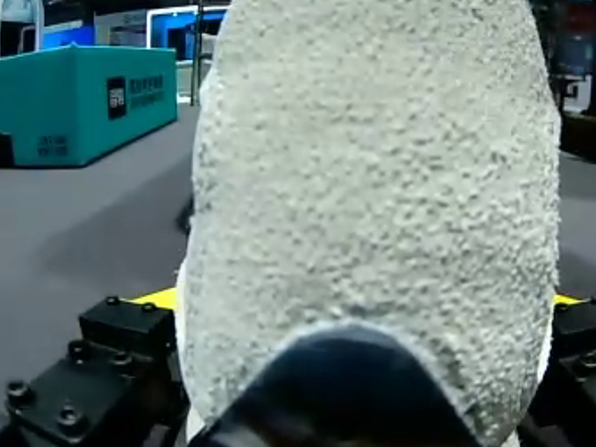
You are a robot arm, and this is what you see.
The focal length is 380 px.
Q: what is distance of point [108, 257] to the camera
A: about 0.210 m
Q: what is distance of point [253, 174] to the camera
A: about 0.054 m
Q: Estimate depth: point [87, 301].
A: about 0.167 m
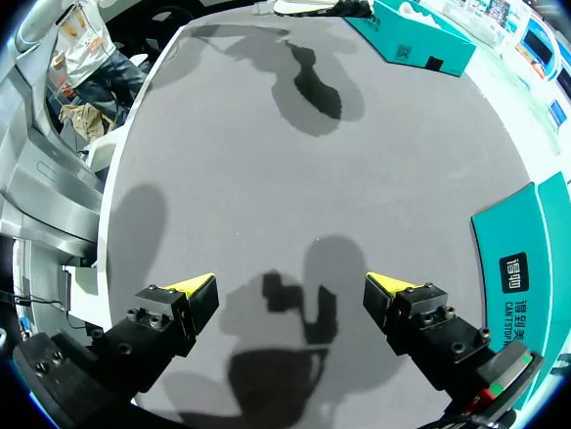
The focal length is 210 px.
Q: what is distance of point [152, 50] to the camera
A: about 1.466 m
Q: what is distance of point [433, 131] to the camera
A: about 0.288 m
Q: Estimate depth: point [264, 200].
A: about 0.267 m
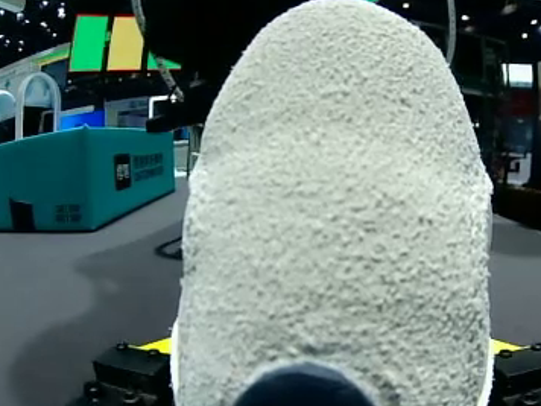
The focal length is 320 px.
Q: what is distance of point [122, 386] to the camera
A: about 0.065 m
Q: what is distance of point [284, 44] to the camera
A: about 0.069 m
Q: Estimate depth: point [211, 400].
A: about 0.053 m
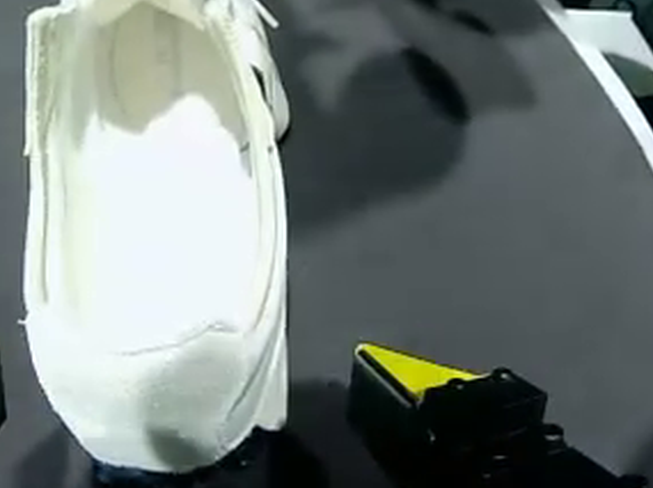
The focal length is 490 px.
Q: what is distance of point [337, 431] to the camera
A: about 0.197 m
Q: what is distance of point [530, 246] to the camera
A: about 0.252 m
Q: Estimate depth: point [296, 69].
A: about 0.280 m
